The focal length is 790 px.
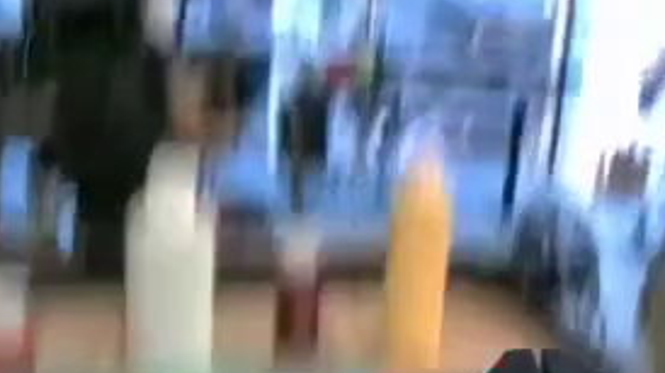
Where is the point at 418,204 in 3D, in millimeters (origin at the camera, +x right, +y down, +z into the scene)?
(68, 14, 605)

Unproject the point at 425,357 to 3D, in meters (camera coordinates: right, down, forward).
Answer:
(0.077, 0.139, 0.630)

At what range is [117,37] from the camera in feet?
1.92

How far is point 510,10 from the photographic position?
12.356 feet

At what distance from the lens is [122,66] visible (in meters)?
0.57

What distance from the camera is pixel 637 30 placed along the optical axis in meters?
3.67

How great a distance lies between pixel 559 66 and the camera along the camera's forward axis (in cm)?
376.4

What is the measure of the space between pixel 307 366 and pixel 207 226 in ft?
0.59

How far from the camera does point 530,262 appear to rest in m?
0.82

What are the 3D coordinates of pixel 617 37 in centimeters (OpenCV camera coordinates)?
(138.3, -73.1, 369.4)

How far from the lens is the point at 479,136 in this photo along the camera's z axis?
3.91m

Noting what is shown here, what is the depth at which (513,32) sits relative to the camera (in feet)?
12.40

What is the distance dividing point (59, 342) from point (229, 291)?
170mm

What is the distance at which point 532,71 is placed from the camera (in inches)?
149.36
